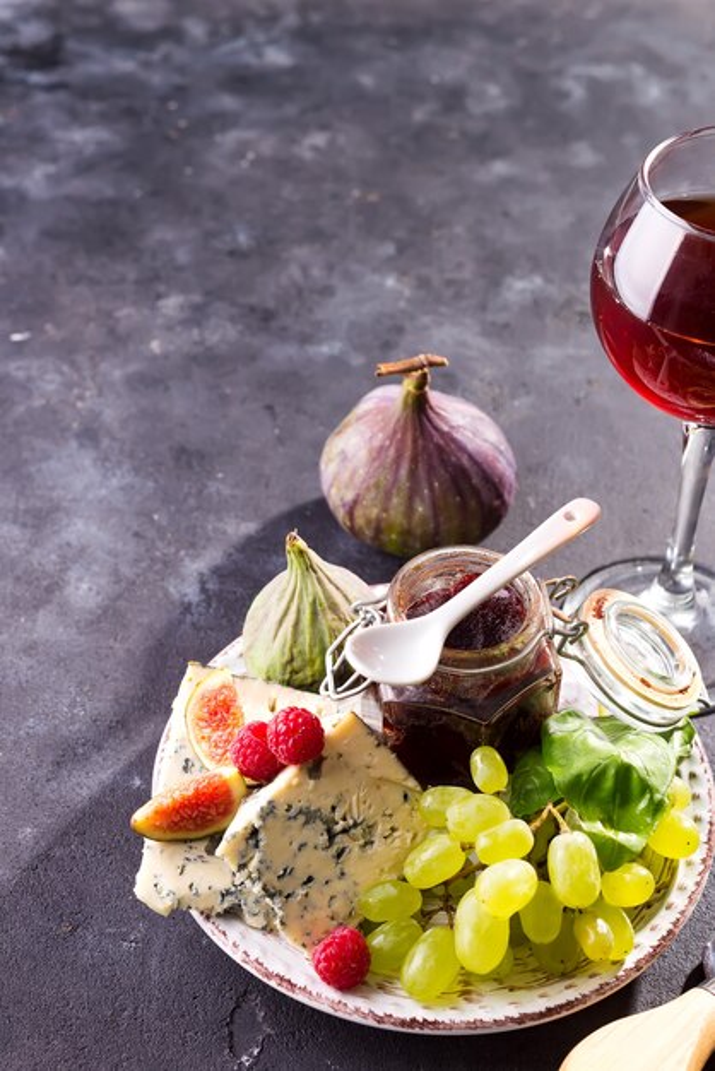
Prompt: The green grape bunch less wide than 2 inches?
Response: No.

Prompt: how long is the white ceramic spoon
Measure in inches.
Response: 3.5

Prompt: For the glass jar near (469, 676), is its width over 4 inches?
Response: No.

